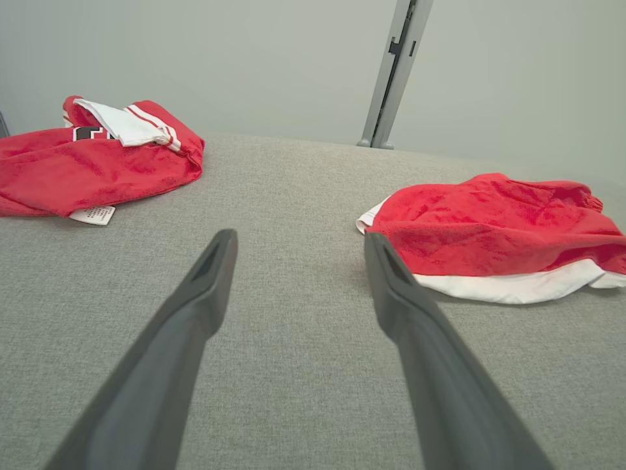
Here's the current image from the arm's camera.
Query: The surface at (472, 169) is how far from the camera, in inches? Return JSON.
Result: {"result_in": 20.7}
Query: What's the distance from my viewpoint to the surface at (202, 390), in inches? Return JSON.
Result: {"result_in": 7.8}
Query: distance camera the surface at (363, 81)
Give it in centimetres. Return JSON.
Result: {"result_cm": 81.2}
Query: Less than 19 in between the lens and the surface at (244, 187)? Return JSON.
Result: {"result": true}
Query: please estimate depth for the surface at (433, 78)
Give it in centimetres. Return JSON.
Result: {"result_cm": 82.5}
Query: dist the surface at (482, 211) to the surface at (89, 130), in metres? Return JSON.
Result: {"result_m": 0.429}
